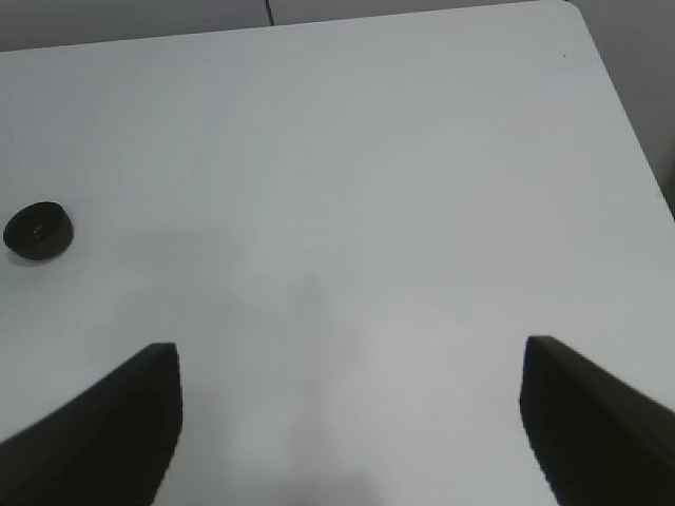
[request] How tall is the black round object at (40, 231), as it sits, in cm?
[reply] ~1.9 centimetres
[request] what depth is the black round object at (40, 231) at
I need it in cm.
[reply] ~42.2 centimetres
